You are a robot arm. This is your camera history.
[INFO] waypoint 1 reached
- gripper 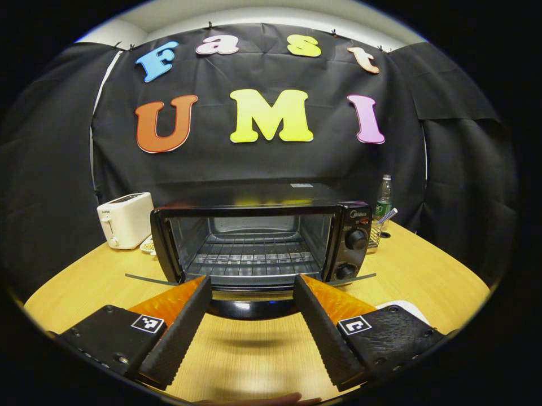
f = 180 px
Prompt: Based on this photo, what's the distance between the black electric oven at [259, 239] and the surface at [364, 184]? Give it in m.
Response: 0.590 m.

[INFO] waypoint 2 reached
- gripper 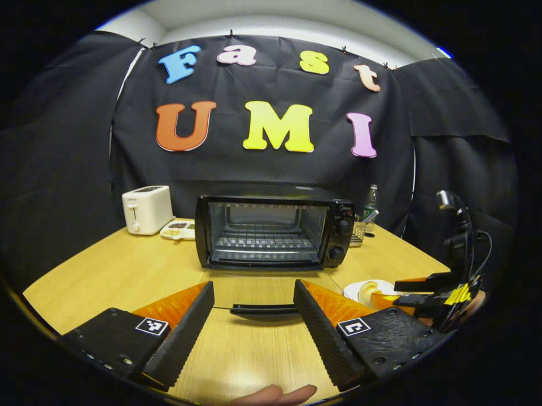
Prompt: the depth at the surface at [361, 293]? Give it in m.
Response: 0.288 m.

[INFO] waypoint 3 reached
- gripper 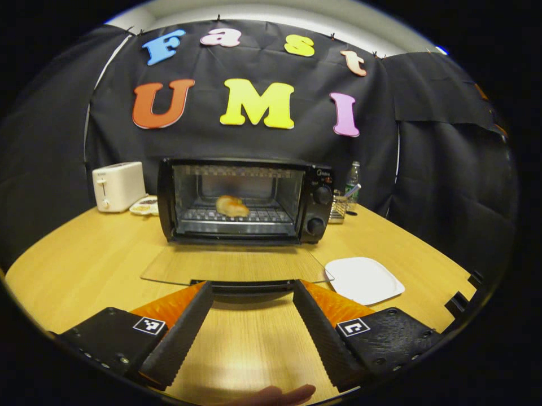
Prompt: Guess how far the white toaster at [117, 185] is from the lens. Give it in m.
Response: 0.405 m.

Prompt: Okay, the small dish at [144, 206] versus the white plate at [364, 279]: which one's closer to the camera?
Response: The white plate.

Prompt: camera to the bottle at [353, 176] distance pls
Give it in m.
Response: 0.658 m.

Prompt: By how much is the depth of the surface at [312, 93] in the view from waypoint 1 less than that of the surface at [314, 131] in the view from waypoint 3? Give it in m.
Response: 0.140 m.

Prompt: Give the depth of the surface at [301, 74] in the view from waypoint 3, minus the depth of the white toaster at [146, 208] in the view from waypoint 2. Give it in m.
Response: 0.233 m.

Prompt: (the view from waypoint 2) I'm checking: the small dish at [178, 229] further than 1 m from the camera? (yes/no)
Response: No.

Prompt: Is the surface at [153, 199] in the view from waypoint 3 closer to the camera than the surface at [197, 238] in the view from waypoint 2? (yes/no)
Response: No.

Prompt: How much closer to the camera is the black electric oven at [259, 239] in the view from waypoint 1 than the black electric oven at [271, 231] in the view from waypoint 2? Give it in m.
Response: 0.098 m.

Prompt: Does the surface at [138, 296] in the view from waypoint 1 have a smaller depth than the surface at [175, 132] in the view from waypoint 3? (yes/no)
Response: Yes.

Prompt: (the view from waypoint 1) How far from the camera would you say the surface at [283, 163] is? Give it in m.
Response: 0.698 m.

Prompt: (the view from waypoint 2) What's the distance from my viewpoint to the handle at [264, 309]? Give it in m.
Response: 0.229 m.

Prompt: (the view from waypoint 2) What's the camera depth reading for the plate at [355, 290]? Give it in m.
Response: 0.319 m.

